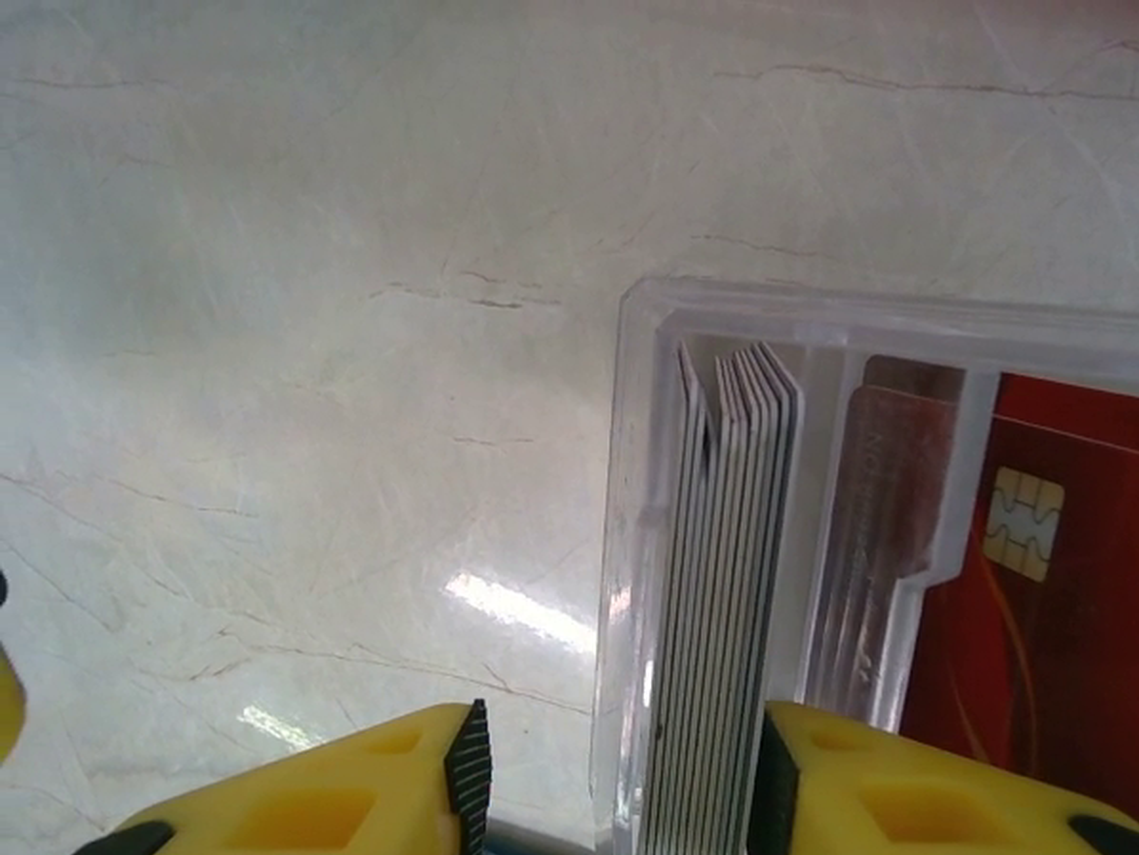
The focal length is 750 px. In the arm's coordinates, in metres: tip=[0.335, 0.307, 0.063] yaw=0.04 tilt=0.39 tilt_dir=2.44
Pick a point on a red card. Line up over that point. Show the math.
Red card: pixel (1094, 646)
Where the gripper would land: (690, 594)
Offset right in the picture ≈ 0.052 m
Offset up in the picture ≈ 0.018 m, after correcting for the viewing angle (in raw pixels, the point is below the landing spot)
Picture right, in the arm's axes = (cos(yaw), sin(yaw)) = (cos(0.04), sin(0.04)) = (0.999, 0.040)
Picture up, in the arm's axes = (-sin(yaw), cos(yaw)) = (-0.040, 0.999)
Move = offset right * picture right + offset up * picture up = 0.052 * (0.999, 0.040) + 0.018 * (-0.040, 0.999) = (0.051, 0.020) m
New position = tip + move = (0.335, 0.307) + (0.051, 0.020) = (0.386, 0.327) m
Distance to move = sqrt(0.051^2 + 0.020^2) = 0.055 m
Already lined up (within 0.02 m)? 0.055 >= 0.02, so no
